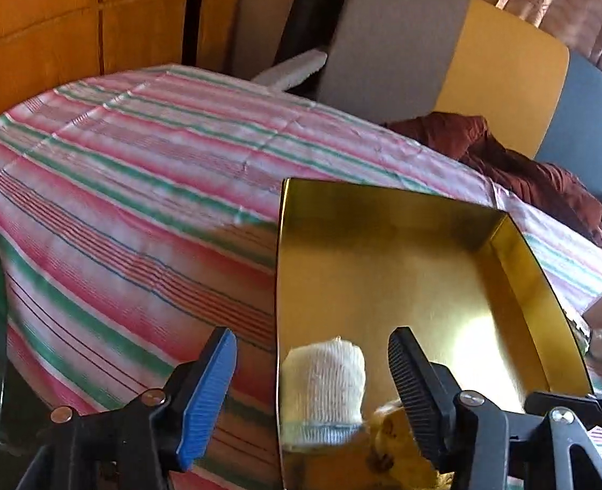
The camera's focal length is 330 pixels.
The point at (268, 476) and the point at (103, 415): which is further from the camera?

The point at (268, 476)

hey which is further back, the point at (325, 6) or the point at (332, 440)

The point at (325, 6)

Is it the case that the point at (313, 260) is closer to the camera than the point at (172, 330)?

No

